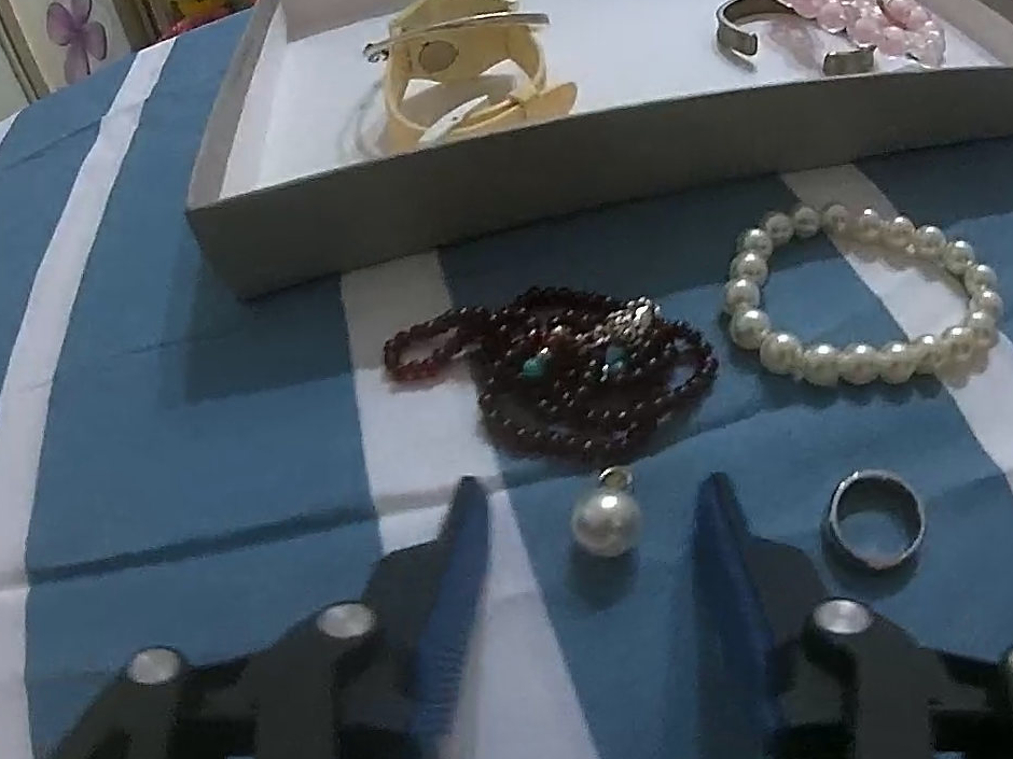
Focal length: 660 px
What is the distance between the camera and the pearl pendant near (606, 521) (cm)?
11.9 centimeters
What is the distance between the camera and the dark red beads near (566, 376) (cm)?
14.5 centimeters
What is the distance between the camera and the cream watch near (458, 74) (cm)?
22.9 centimeters
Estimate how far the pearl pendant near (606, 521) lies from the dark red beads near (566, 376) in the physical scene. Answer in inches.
1.5 inches
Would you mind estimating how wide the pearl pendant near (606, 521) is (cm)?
1.3 centimeters
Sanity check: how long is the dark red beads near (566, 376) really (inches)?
3.0 inches
